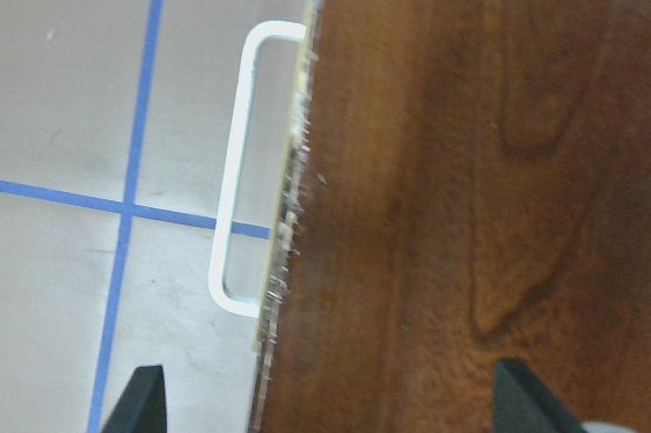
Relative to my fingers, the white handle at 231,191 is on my left.
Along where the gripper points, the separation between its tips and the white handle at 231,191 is 30.4 cm.
